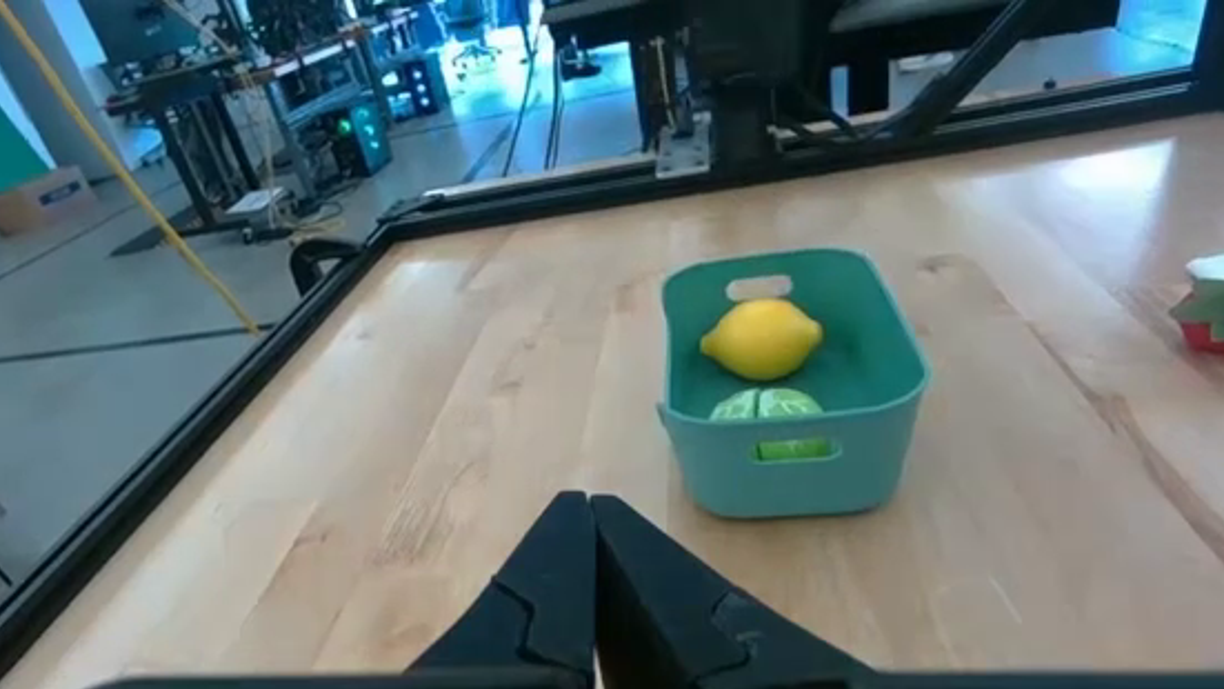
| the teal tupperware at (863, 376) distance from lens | 35.2 centimetres |
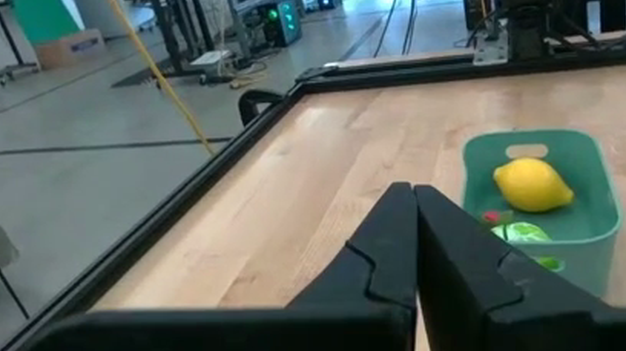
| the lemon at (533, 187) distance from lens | 38.8 centimetres |
